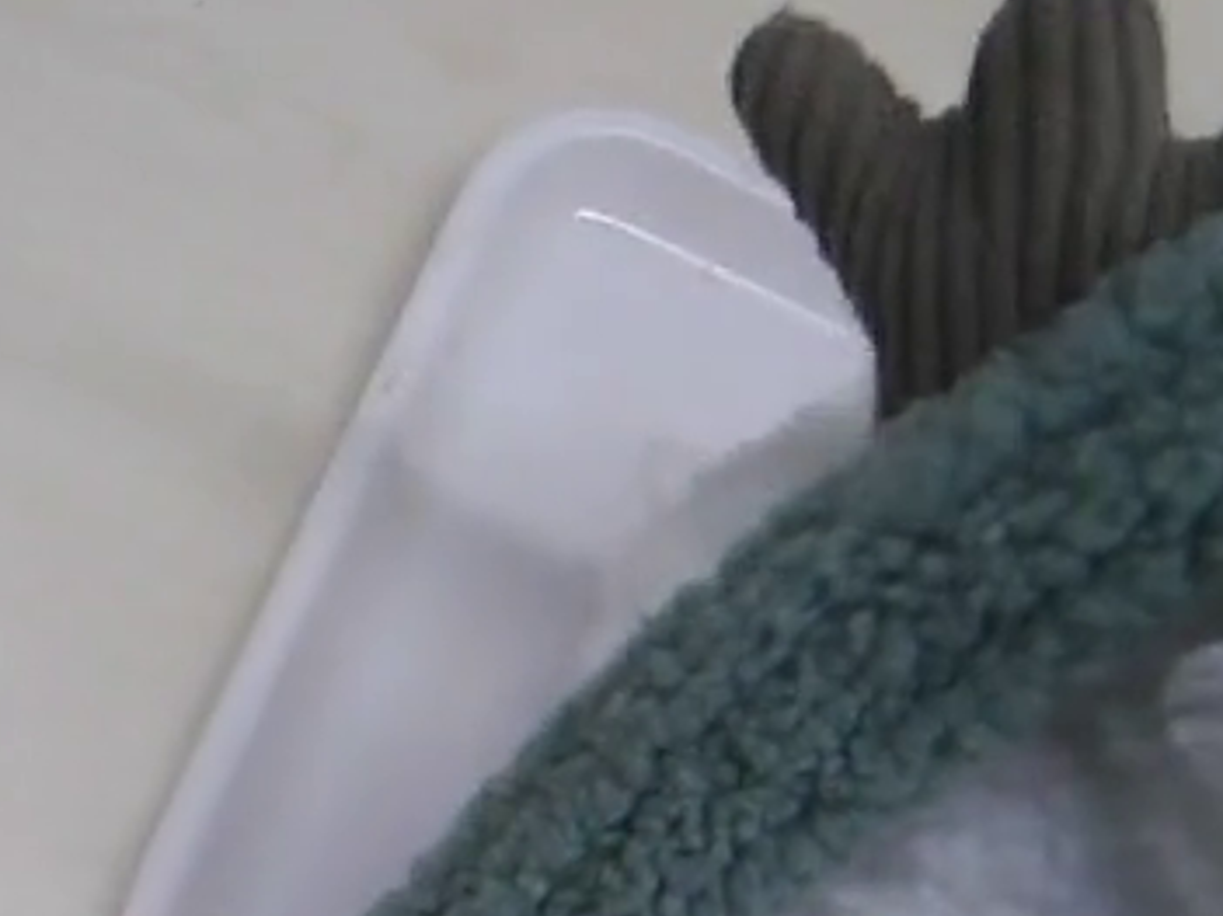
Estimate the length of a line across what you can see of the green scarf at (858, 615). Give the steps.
Real span ≈ 3.1 cm
Edges: (780, 507), (964, 761)
Span in pixels = √((964 - 780)² + (761 - 507)²) = 314 px
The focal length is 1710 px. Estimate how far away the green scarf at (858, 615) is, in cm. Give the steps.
Distance = focal length × real span / span in pixels = 1710 × 3.1 / 314 = 16.9 cm
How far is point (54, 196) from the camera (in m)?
0.297
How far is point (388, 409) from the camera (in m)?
0.297
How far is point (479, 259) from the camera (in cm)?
31.0
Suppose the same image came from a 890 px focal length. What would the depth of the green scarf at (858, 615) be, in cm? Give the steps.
Distance = focal length × real span / span in pixels = 890 × 3.1 / 314 = 8.8 cm
